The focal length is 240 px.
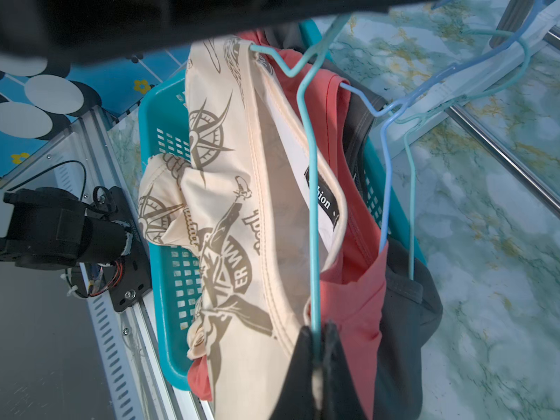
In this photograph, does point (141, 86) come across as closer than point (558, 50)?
No

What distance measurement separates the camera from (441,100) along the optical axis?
278 mm

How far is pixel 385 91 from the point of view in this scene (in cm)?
34.5

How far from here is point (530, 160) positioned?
0.264m

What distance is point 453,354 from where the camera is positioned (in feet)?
0.805

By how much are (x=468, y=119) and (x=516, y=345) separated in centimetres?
26.0

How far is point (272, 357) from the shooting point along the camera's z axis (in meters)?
0.113

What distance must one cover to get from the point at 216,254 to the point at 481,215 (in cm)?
31.3

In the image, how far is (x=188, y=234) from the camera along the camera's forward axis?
26.9 cm

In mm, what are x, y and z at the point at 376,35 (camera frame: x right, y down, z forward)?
(164, -277, 376)

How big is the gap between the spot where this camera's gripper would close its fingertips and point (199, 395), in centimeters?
16.4

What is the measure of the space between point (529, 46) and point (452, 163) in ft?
0.582

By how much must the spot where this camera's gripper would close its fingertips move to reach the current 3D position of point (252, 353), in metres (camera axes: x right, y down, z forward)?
(-0.025, 0.019, 0.028)

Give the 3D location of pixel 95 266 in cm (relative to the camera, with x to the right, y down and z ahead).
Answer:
(-29.4, 8.5, 42.0)

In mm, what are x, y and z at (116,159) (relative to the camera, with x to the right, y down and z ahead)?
(-303, -89, 479)

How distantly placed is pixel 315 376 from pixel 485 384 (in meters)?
0.292

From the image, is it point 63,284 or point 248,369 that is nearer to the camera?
point 248,369

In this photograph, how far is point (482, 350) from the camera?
237 mm

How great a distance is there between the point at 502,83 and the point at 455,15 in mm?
136

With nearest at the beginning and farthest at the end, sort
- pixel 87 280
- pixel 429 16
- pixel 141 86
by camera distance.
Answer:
pixel 429 16 < pixel 87 280 < pixel 141 86

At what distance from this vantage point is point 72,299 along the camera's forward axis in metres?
0.423

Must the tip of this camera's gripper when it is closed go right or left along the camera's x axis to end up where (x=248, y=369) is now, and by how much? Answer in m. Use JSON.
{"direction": "left", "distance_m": 0.027}

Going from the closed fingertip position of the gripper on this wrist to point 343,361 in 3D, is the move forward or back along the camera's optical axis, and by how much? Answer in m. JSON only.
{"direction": "back", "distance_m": 0.022}

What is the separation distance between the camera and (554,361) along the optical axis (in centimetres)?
21.6

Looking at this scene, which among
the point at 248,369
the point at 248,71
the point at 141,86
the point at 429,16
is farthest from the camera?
the point at 141,86

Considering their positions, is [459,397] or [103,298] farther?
[103,298]

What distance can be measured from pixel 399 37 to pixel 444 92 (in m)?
0.149
